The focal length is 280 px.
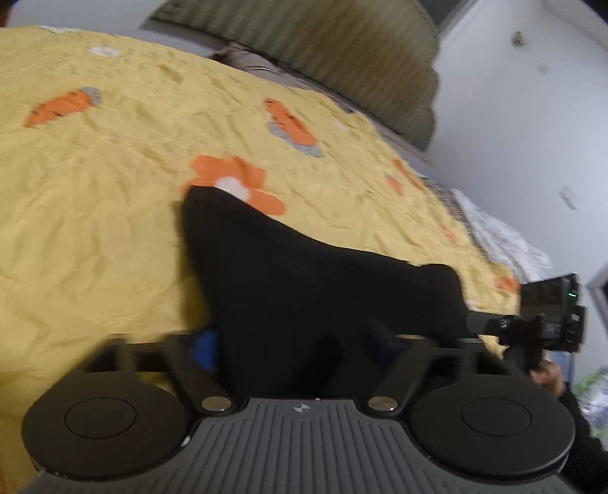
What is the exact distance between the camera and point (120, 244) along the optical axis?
0.138 meters

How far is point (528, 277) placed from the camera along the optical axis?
0.803 m

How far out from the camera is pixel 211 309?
136mm

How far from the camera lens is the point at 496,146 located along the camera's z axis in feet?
5.191

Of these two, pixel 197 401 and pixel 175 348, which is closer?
pixel 197 401

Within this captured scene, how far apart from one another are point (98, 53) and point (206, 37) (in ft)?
2.897

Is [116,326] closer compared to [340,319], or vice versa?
[116,326]

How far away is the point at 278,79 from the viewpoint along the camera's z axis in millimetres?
817

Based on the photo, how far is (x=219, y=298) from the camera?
0.459 ft

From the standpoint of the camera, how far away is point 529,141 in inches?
54.10

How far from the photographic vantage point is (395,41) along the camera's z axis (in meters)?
1.167

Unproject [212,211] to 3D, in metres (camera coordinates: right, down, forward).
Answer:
(-0.059, -0.029, 0.181)

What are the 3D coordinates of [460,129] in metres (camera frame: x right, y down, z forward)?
(1.254, -0.982, 1.805)

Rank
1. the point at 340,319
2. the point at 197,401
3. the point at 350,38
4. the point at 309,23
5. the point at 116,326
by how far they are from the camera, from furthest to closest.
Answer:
the point at 350,38
the point at 309,23
the point at 340,319
the point at 116,326
the point at 197,401

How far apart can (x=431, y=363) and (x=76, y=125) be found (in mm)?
284

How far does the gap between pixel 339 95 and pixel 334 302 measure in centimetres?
154.3

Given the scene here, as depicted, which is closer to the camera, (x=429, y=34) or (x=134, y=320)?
(x=134, y=320)

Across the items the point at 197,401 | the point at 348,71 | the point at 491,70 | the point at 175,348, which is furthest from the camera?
the point at 491,70

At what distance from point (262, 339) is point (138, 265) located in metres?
0.079

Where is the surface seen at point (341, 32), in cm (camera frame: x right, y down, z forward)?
(20.2, -109.0, 105.8)

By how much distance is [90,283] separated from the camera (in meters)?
0.113

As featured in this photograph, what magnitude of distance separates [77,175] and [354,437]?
208mm

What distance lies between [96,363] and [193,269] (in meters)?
0.089
